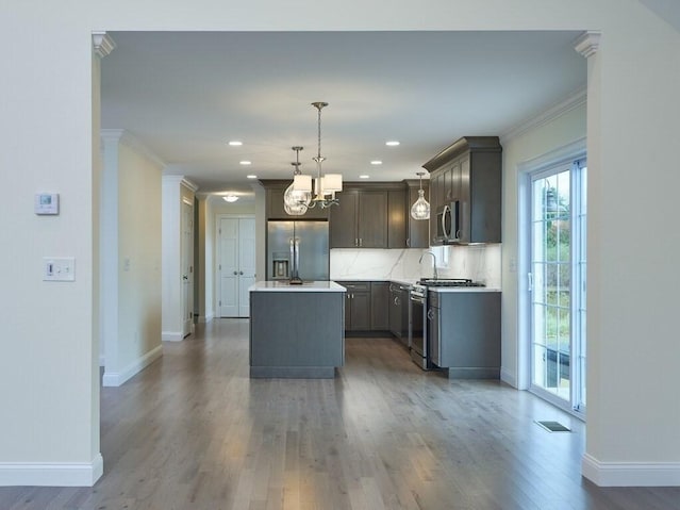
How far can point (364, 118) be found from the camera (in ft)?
17.0

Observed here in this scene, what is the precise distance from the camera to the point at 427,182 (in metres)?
9.09

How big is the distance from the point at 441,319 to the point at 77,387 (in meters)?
3.74

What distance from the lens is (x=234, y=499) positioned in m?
2.93

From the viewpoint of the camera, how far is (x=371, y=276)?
9.68 meters

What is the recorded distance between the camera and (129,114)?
5056mm

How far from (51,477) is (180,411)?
1611mm

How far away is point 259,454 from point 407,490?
101cm

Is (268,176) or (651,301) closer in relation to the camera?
(651,301)

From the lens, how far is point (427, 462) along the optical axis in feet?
11.5

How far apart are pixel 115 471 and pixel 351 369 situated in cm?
346

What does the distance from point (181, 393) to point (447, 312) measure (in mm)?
2652

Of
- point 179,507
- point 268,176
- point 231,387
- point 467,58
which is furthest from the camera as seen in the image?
point 268,176

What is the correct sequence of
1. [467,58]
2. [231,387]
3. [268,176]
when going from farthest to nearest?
[268,176], [231,387], [467,58]

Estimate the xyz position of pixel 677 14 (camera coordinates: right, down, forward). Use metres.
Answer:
(1.75, -1.25, 3.11)

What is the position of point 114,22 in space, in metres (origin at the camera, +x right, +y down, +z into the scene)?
(-1.17, -1.21, 3.12)

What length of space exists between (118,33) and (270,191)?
5938 millimetres

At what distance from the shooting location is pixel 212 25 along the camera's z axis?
3133 mm

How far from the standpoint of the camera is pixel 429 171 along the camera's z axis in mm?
7702

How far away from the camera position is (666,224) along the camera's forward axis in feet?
10.4

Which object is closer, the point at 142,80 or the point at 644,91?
the point at 644,91

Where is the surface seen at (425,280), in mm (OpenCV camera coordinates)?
(1001, 300, 7038)

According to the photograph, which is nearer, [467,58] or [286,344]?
[467,58]
